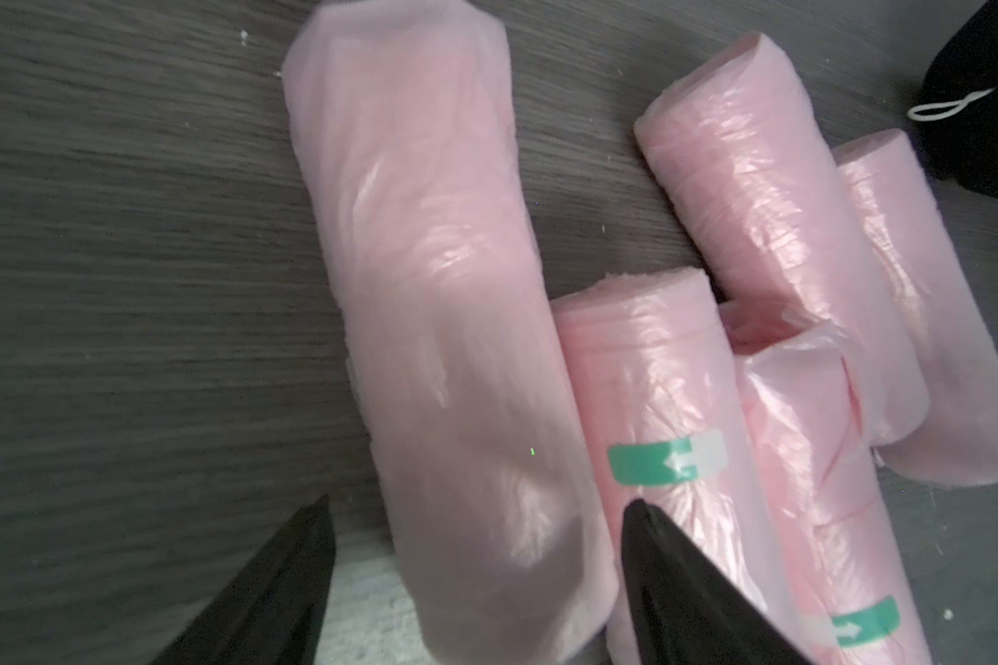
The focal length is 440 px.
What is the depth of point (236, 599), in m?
0.071
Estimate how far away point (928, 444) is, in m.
0.182
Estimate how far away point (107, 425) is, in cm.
10.0
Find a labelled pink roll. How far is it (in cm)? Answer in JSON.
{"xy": [399, 62], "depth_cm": 8.9}
